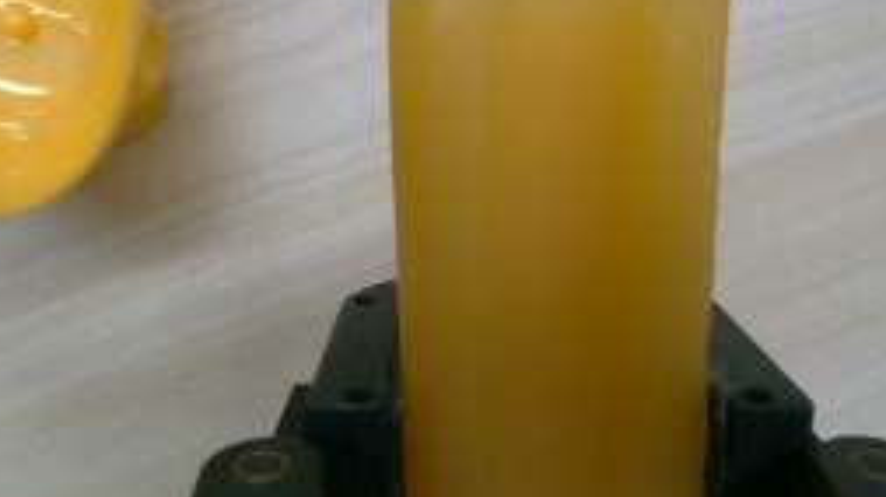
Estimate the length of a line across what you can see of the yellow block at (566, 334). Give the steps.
Physical size ~ 3.1 cm
Endpoints: (400, 334), (705, 334)
Size in the image = 705 - 400 = 305 px
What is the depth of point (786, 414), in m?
0.075
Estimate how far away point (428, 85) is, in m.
0.071
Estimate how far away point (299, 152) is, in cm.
20.4
